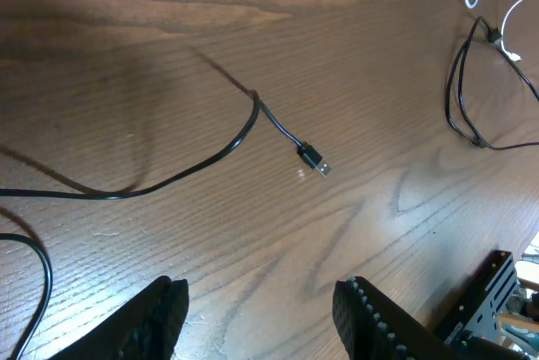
end effector tip to the plug at <306, 151> distance (inches): 7.6
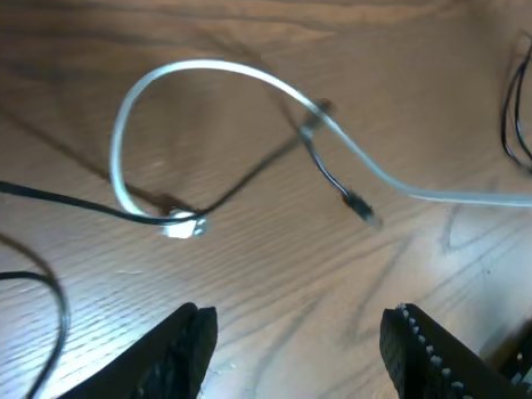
end effector tip to the black plug at <354, 201> distance (inches): 8.1
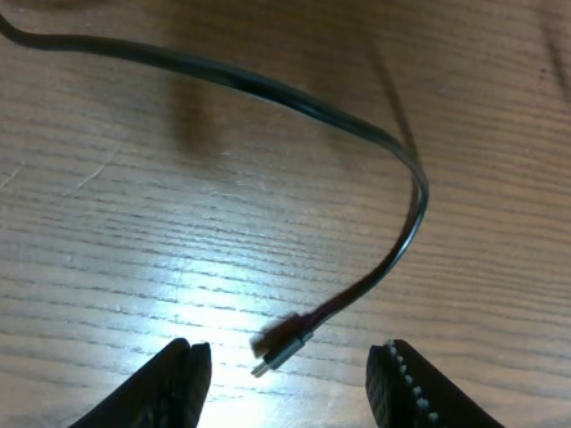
end effector tip to the black plug at <284, 337> distance (inches): 2.9
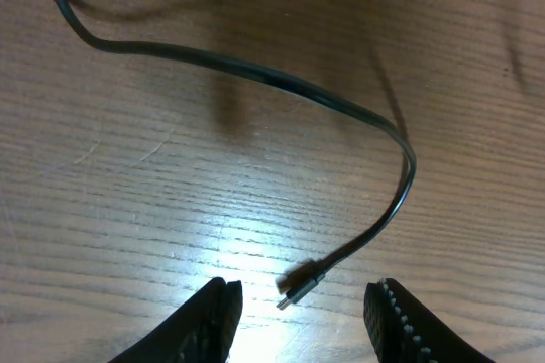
end effector tip to the plug at <303, 278> distance (inches): 2.9
